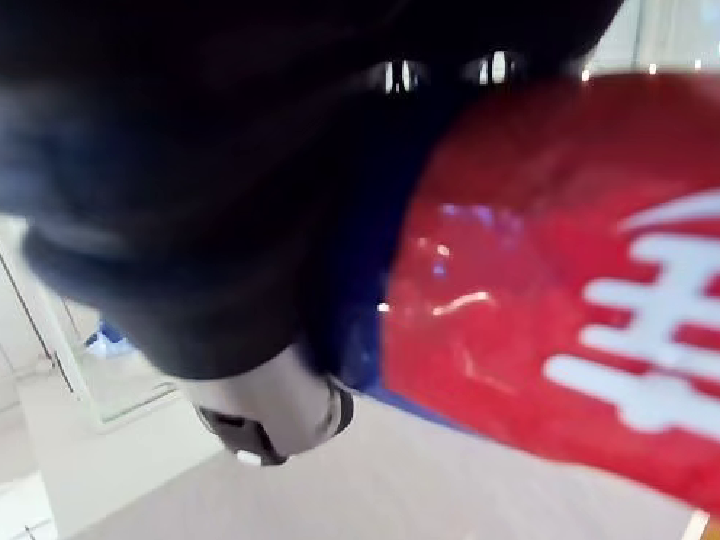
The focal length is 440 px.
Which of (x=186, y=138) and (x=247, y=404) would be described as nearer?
(x=186, y=138)

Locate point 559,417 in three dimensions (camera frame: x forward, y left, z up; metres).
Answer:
(0.057, -0.027, -0.020)

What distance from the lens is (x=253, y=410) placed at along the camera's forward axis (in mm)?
90

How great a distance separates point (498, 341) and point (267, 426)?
5.6 cm

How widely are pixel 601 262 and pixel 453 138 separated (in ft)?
0.090

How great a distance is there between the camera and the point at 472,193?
6.4 centimetres

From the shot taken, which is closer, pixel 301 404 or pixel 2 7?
pixel 2 7

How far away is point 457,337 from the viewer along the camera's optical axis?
2.61 inches

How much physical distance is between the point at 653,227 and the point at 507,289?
19mm

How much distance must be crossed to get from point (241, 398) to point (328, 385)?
0.020 m

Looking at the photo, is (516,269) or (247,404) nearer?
(516,269)

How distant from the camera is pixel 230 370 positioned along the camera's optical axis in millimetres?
81

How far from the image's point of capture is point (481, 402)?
66mm

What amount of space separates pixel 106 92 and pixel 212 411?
0.215 ft

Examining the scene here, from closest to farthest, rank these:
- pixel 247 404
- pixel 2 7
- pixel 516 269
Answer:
pixel 2 7, pixel 516 269, pixel 247 404

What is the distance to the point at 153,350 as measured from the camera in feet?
0.248

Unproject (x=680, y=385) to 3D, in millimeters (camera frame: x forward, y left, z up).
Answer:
(50, -38, -14)

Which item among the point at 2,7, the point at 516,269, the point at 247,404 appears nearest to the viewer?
the point at 2,7

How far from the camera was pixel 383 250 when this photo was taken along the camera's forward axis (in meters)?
0.071

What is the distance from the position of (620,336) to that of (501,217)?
22 millimetres

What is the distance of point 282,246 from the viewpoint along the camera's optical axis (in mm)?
70

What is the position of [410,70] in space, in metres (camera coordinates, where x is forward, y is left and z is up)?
(0.071, -0.008, 0.032)

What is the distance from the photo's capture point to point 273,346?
0.269 ft
